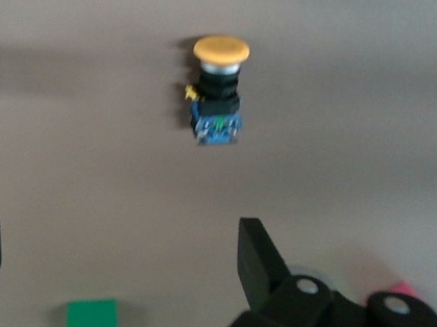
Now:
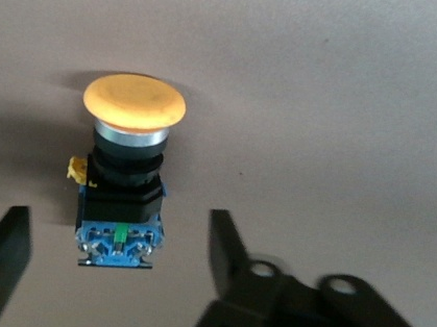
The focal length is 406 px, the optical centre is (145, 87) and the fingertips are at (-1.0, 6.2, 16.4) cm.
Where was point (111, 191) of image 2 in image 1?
[212, 100]
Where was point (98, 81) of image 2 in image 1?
[200, 41]
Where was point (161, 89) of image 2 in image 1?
[235, 42]
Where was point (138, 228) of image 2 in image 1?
[228, 120]
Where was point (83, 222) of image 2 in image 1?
[199, 119]
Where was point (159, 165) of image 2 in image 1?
[236, 83]
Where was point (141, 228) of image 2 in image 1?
[230, 119]
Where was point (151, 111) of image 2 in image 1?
[231, 54]
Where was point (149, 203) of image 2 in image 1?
[233, 105]
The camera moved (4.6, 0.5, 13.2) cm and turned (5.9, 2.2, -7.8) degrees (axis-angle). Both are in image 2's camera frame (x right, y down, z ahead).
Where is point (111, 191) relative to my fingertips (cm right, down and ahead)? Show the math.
Same point in image 1: (212, 100)
Lens distortion: small
Without the rotation = (212, 100) rotated by (-5.9, -2.2, 7.8) degrees = (191, 150)
Shift in x = 191 - 111 = 80 px
Pixels from centre = 191 - 145 = 46 px
Depth = (focal length * move right - pixels from centre * move ahead) / shift = (406 * 4.6 - 46 * 13.2) / 80 = (1867.6 - 607.2) / 80 = 1260.4 / 80 = 15.8 cm
Right of the camera = (x - centre x) * depth / focal length = (111 - 145) * 15.8 / 406 = -1.3 cm
Down from the camera = (y - centre y) * depth / focal length = (191 - 87) * 15.8 / 406 = 4.0 cm
From the fingertips = (right, down, depth) - fingertips = (-1.3, 4.0, 15.8) - (-1.0, 6.2, 16.4) = (-0.3, -2.2, -0.6) cm
Would the fingertips close on that exact spot? no
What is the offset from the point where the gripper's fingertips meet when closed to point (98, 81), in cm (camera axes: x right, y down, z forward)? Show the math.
Same point in image 1: (200, 41)
Lens distortion: small
Without the rotation = (200, 41) rotated by (-5.9, -2.2, 7.8) degrees = (187, 90)
Shift in x = 187 - 98 = 89 px
Pixels from centre = 187 - 145 = 42 px
Depth = (focal length * move right - pixels from centre * move ahead) / shift = (406 * 4.6 - 42 * 13.2) / 89 = (1867.6 - 554.4) / 89 = 1313.2 / 89 = 14.8 cm
Right of the camera = (x - centre x) * depth / focal length = (98 - 145) * 14.8 / 406 = -1.7 cm
Down from the camera = (y - centre y) * depth / focal length = (81 - 87) * 14.8 / 406 = -0.2 cm
From the fingertips = (right, down, depth) - fingertips = (-1.7, -0.2, 14.8) - (-1.0, 6.2, 16.4) = (-0.7, -6.4, -1.6) cm
Would the fingertips close on that exact spot? no
